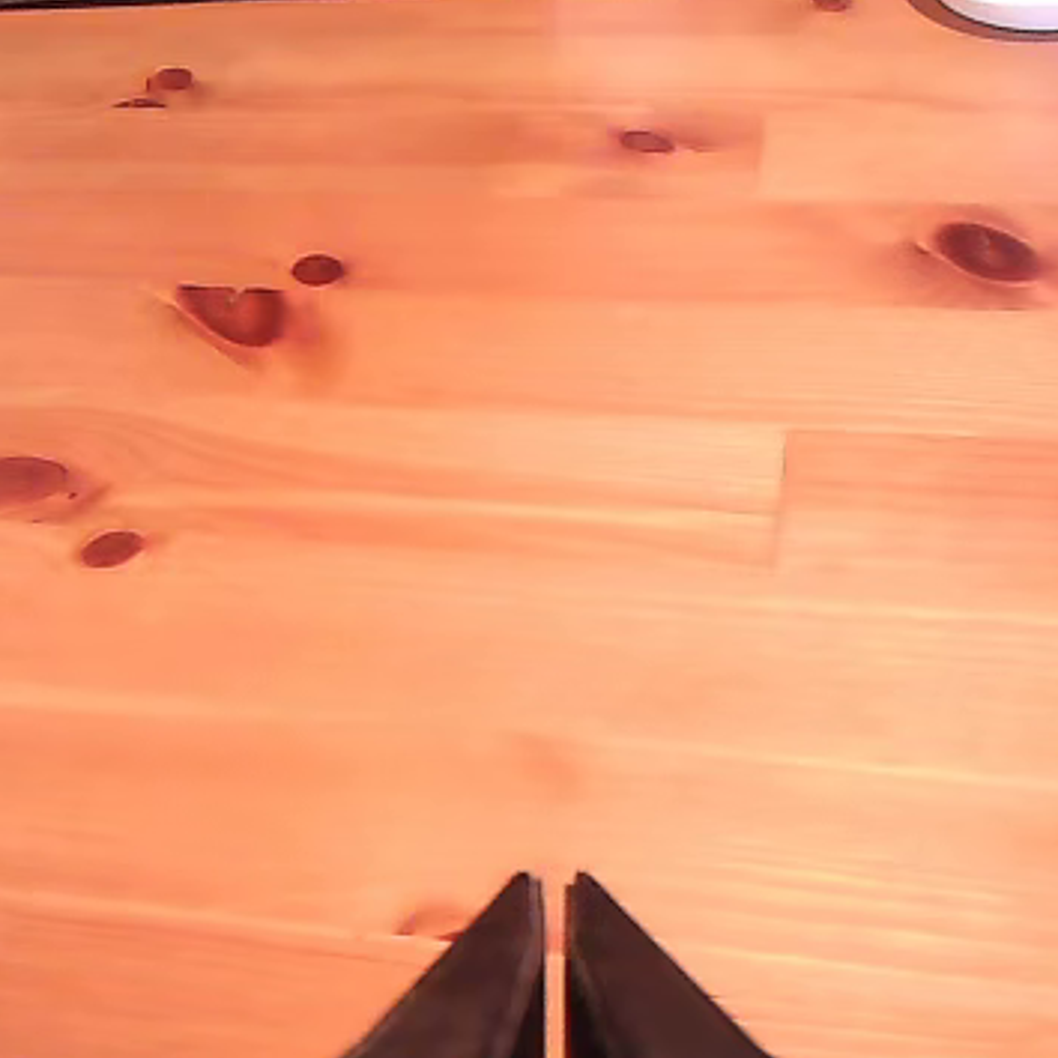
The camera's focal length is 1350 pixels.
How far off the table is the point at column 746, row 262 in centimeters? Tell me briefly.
Relative to the table, the height of the point at column 746, row 262 is 0.0 cm.

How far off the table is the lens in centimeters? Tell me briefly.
The lens's height over the table is 21.4 cm.

